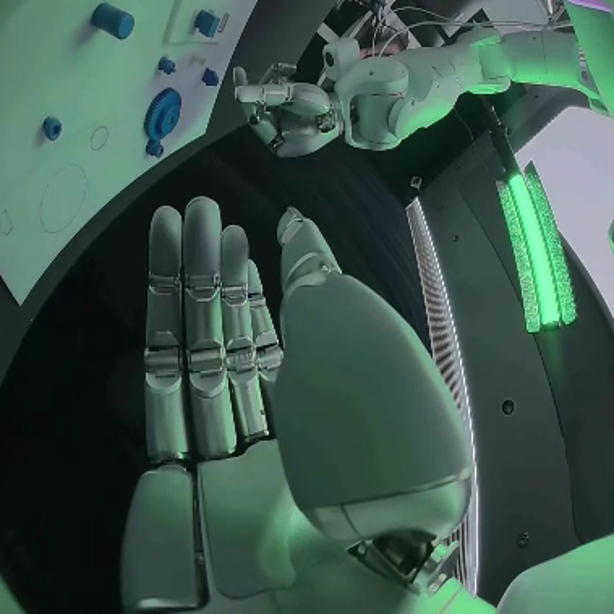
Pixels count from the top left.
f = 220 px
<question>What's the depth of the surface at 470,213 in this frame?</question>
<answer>171.6 centimetres</answer>
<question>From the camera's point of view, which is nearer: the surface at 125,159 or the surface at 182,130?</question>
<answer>The surface at 125,159</answer>
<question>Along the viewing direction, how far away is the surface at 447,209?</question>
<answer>203.9 centimetres</answer>
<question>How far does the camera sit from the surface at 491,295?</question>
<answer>123.8 centimetres</answer>
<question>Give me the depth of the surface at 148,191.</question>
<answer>31.1 centimetres</answer>
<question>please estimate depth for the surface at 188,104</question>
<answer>25.5 centimetres</answer>
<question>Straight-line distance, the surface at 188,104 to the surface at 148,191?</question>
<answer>14.5 centimetres</answer>
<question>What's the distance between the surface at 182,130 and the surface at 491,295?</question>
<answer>181.4 centimetres</answer>
